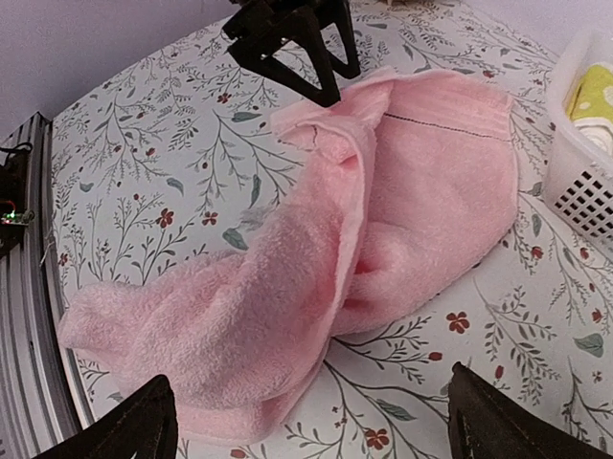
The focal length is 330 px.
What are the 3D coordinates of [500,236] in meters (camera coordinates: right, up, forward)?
(0.152, -0.007, 0.228)

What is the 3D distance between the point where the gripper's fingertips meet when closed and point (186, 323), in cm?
7.0

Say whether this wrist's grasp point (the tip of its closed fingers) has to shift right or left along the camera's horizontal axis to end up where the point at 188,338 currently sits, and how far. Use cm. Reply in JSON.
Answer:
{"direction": "left", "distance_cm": 5.4}

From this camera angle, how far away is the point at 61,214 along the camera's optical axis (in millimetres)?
300

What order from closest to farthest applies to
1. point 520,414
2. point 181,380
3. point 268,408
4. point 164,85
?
1. point 520,414
2. point 181,380
3. point 268,408
4. point 164,85

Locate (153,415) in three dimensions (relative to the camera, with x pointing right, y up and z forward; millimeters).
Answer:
(-46, -56, 78)

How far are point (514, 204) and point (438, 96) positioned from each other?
12.8 centimetres

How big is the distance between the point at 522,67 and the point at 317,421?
18.29 inches

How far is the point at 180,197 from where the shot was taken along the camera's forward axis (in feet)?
0.937

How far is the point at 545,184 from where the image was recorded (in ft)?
0.729

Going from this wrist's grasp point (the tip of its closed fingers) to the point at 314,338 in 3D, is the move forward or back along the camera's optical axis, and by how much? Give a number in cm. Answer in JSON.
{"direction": "forward", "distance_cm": 7.5}

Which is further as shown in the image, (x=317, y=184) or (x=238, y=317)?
(x=317, y=184)

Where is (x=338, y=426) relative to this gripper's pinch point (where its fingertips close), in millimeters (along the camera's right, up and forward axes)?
(18, -75, 88)

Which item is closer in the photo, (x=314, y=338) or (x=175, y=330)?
(x=175, y=330)

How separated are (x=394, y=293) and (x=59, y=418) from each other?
298mm

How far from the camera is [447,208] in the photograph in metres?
0.248

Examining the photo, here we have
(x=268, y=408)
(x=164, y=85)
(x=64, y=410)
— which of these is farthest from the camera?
(x=164, y=85)

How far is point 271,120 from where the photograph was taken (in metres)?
0.304

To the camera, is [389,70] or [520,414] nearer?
[520,414]

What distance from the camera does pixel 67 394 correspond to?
20.8 cm

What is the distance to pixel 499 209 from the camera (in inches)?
9.34

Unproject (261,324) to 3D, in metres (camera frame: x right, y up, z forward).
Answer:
(-0.022, -0.046, 0.150)

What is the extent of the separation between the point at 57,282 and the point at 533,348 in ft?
1.381

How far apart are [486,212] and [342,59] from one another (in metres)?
0.251

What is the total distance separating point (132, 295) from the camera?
13.8cm

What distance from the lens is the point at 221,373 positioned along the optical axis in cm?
14.1

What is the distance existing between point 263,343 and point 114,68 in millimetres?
582
